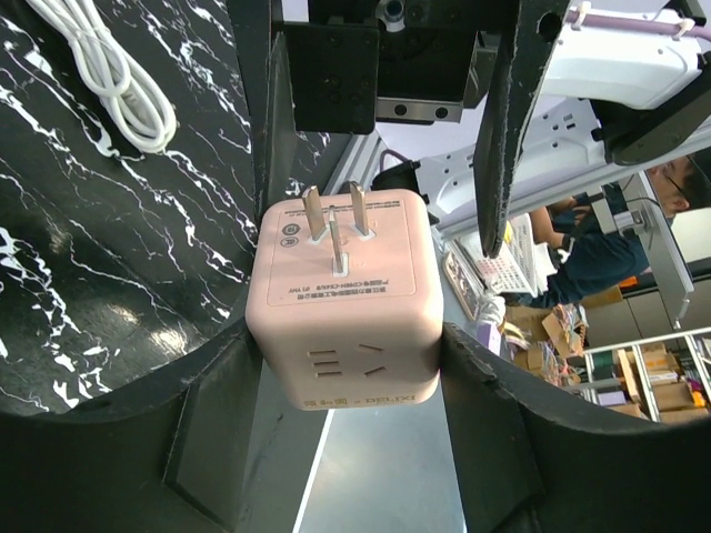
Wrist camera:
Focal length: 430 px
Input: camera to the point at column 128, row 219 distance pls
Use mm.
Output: around 367 mm
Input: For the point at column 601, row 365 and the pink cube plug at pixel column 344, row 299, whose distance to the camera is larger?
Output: the point at column 601, row 365
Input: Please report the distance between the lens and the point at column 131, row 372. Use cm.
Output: around 33.0 cm
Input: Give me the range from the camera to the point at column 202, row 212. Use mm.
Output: around 434 mm
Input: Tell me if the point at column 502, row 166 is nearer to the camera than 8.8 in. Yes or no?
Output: yes
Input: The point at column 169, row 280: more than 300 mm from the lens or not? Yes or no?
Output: yes
